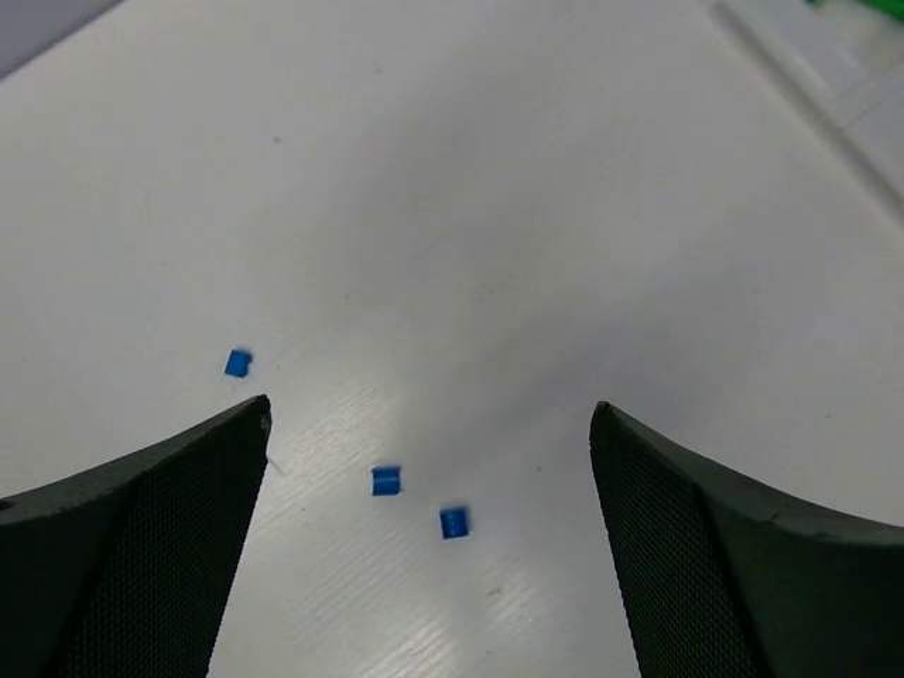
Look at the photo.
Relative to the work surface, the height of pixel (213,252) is 0.0 centimeters.
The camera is 34.3 centimeters above the work surface.
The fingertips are 19.3 centimeters off the work surface.
